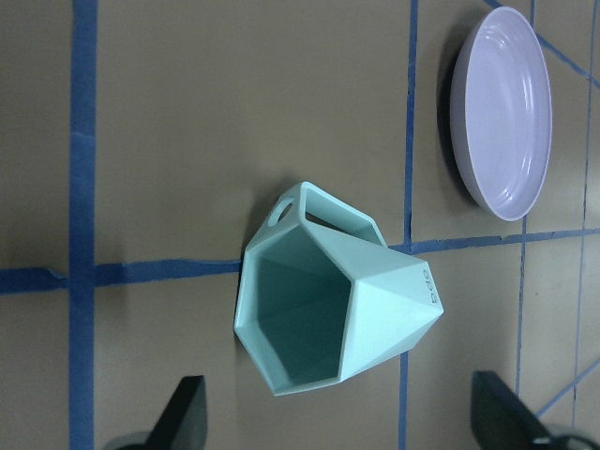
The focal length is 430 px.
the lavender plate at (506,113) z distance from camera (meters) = 0.451
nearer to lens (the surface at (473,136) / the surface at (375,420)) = surface at (375,420)
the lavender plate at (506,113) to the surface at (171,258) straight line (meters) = 0.389
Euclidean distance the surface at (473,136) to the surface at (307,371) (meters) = 0.289
